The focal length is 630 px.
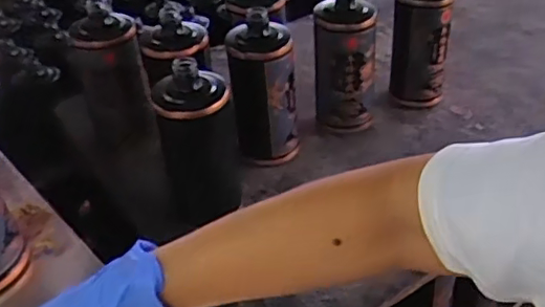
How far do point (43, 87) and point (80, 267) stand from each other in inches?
25.18

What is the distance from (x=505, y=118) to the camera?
33.80 inches

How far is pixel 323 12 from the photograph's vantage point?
767 mm

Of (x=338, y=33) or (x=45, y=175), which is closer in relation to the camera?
(x=338, y=33)

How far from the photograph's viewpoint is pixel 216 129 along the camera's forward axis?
2.439ft

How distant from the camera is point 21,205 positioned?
0.626 m

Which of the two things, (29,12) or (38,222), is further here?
(29,12)

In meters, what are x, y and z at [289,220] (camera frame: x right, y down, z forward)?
(0.011, 0.041, 0.387)

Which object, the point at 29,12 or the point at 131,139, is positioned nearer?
the point at 131,139

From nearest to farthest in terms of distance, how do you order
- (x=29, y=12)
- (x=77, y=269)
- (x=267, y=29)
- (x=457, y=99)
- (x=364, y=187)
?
(x=364, y=187), (x=77, y=269), (x=267, y=29), (x=457, y=99), (x=29, y=12)

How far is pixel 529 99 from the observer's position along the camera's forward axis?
90.6 cm

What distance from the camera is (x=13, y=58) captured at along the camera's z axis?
116.6 cm

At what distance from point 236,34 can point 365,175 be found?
1.281ft

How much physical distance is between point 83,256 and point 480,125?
0.542m

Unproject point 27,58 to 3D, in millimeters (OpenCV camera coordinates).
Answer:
(-439, -172, 1156)

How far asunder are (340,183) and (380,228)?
1.48 inches

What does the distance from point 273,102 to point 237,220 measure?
355 millimetres

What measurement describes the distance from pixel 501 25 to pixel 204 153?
646 millimetres

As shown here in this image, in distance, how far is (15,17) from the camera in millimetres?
1350

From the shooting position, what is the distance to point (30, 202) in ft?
2.039

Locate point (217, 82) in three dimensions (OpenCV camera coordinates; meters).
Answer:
(-0.057, -0.074, 0.657)

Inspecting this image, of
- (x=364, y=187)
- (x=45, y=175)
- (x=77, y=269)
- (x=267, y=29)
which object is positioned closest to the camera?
(x=364, y=187)

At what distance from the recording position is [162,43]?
725mm
